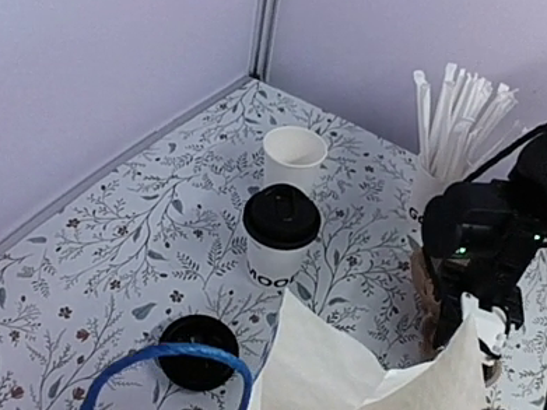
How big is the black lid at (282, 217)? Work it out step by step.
Physical size ≈ 8.5 cm
Opposite edges: (244, 217), (319, 217)
Size in the image = 319 - 244 = 75 px
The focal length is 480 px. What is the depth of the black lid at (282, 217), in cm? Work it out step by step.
Depth = focal length × physical size / size in the image = 480 × 8.5 / 75 = 54.4 cm
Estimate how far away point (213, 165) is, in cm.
73.6
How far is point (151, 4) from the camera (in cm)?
63.2
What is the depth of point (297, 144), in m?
0.661
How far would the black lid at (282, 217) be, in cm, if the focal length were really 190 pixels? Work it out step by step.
Depth = focal length × physical size / size in the image = 190 × 8.5 / 75 = 21.5 cm
